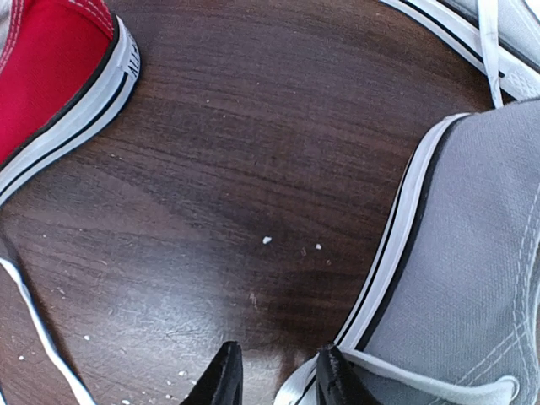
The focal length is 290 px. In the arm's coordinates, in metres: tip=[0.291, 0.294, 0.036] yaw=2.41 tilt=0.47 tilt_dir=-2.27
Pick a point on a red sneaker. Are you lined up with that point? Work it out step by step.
Red sneaker: at (70, 61)
Where the gripper would land: (279, 329)
Offset right in the image ≈ -0.074 m
Offset up in the image ≈ 0.107 m
Image right, in the arm's axes = (cos(yaw), sin(yaw)) = (cos(2.41), sin(2.41)) = (-0.744, 0.668)
Image up, in the arm's axes = (-sin(yaw), cos(yaw)) = (-0.668, -0.744)
Move = offset right × image right + offset up × image up = -0.074 × (-0.744, 0.668) + 0.107 × (-0.668, -0.744) = (-0.016, -0.129) m
Target = tip + move = (0.291, 0.294) + (-0.016, -0.129) = (0.275, 0.165) m
Length of the move = √((-0.016)² + (-0.129)²) = 0.130 m
Lined up (within 0.02 m)? 0.130 ≥ 0.02, so no
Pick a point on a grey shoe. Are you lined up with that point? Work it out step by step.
Grey shoe: at (440, 329)
Where the gripper would land: (279, 329)
Offset right in the image ≈ 0.049 m
Offset up in the image ≈ 0.014 m
Image right, in the arm's axes = (cos(yaw), sin(yaw)) = (cos(2.41), sin(2.41)) = (-0.744, 0.668)
Image up, in the arm's axes = (-sin(yaw), cos(yaw)) = (-0.668, -0.744)
Move = offset right × image right + offset up × image up = 0.049 × (-0.744, 0.668) + 0.014 × (-0.668, -0.744) = (-0.046, 0.022) m
Target = tip + move = (0.291, 0.294) + (-0.046, 0.022) = (0.245, 0.316) m
Length of the move = √((-0.046)² + 0.022²) = 0.051 m
Lined up (within 0.02 m)? 0.051 ≥ 0.02, so no
